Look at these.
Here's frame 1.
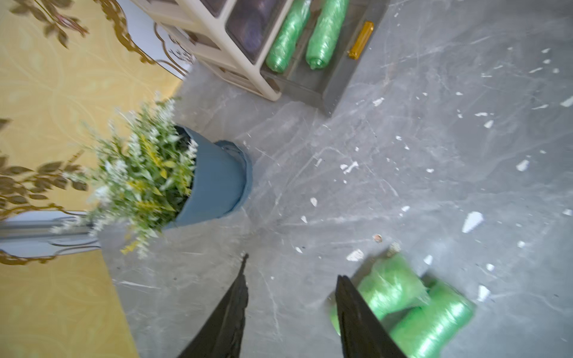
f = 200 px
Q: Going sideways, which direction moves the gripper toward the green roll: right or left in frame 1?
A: right
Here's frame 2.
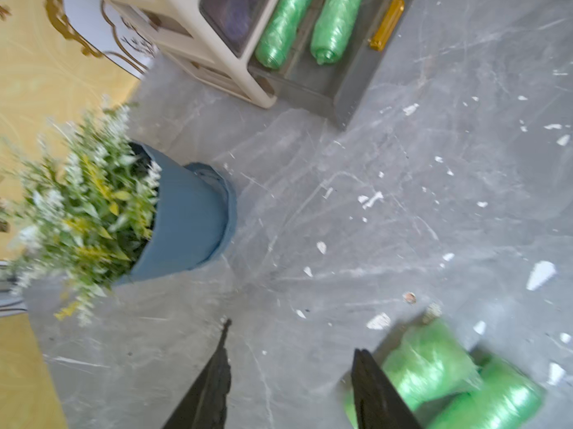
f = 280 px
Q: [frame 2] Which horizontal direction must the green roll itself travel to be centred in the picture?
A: left
